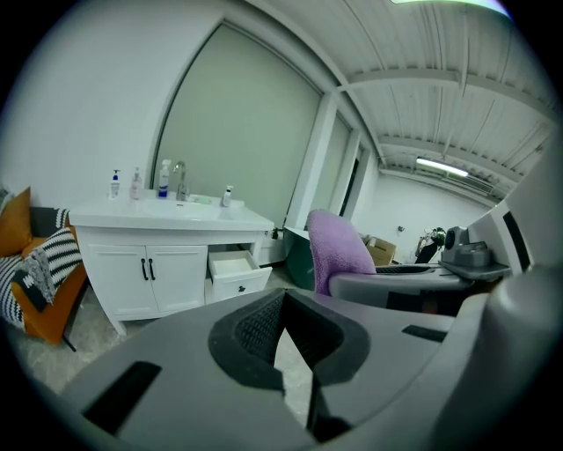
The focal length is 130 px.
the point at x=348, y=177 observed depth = 2231 millimetres.
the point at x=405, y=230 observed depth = 3074 millimetres.
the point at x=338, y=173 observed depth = 2306 millimetres.
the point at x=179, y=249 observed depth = 524 millimetres.
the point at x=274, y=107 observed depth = 1126 millimetres.
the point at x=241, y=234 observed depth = 723 millimetres.
